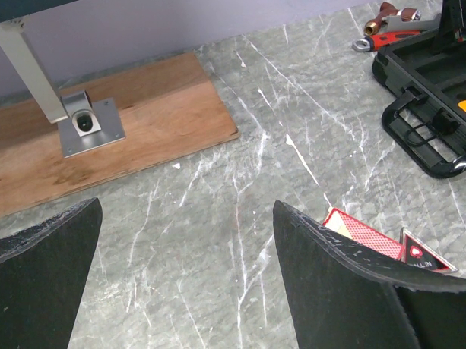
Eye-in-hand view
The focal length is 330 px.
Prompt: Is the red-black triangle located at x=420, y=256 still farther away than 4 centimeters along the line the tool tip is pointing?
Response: yes

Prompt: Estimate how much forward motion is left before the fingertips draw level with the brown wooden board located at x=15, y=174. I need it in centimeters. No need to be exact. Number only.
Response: 22

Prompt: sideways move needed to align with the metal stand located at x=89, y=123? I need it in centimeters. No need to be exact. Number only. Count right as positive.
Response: -16

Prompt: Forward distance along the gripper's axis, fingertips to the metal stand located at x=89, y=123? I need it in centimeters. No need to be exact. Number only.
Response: 29

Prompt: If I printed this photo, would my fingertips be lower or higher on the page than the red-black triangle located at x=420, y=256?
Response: higher

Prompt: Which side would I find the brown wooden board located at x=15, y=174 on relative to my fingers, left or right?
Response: left

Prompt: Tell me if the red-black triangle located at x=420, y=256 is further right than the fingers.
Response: yes

